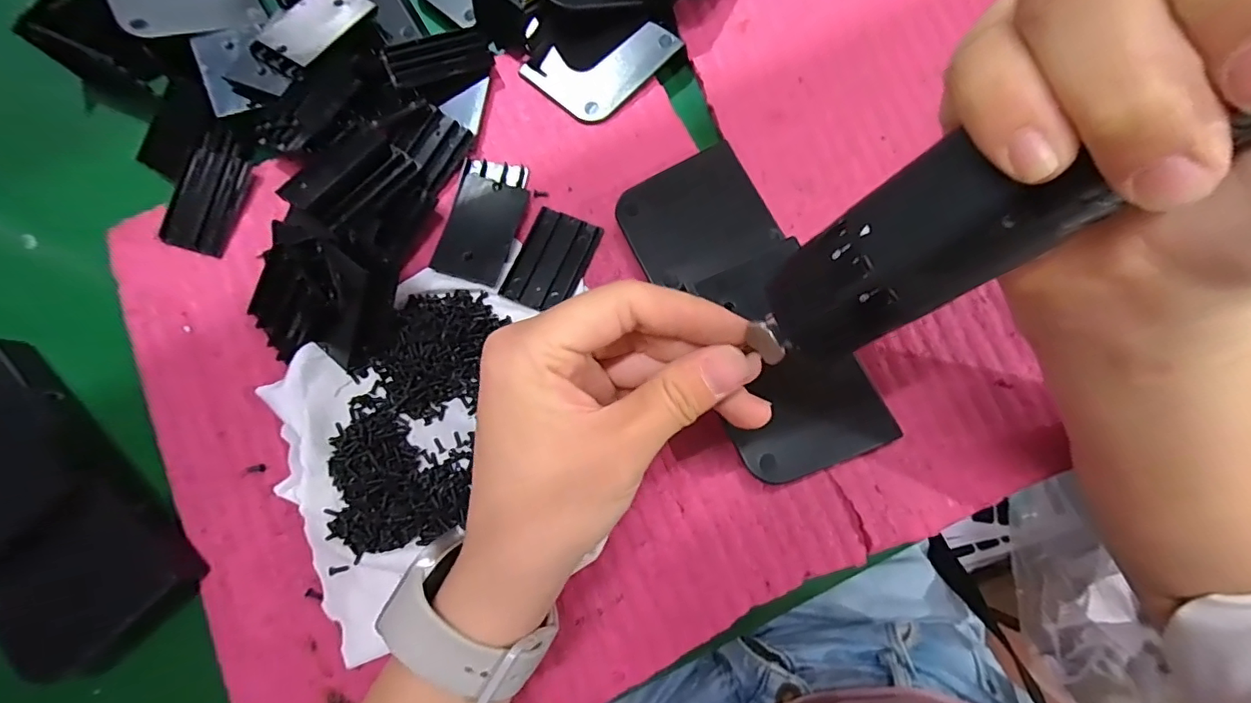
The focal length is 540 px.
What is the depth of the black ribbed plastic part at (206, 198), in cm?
29.0
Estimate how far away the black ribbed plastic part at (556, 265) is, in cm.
27.9
